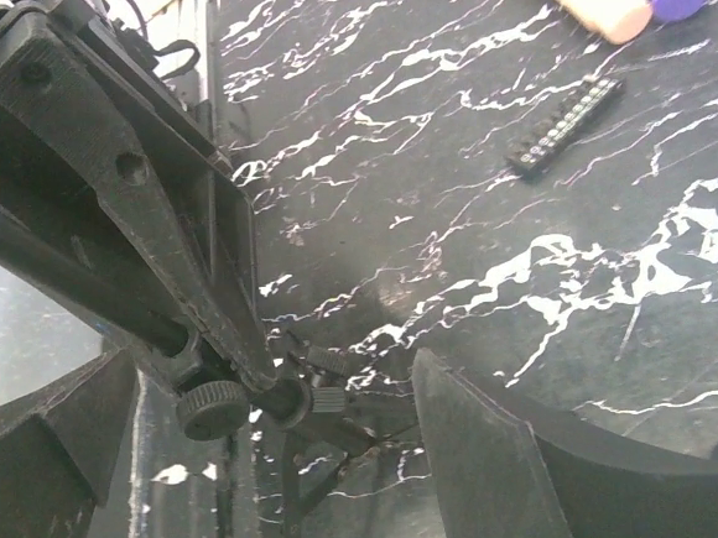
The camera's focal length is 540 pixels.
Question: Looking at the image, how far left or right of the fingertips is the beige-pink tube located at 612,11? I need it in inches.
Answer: right 8.1

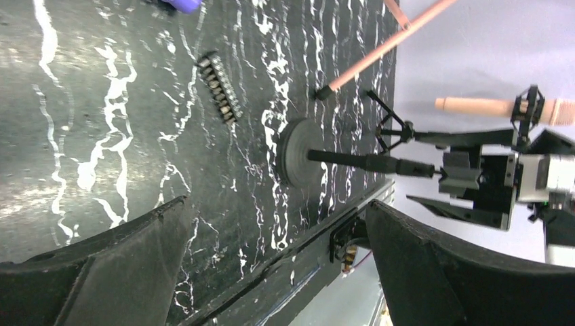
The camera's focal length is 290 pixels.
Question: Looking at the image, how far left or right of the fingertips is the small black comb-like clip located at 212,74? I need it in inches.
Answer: left 2.7

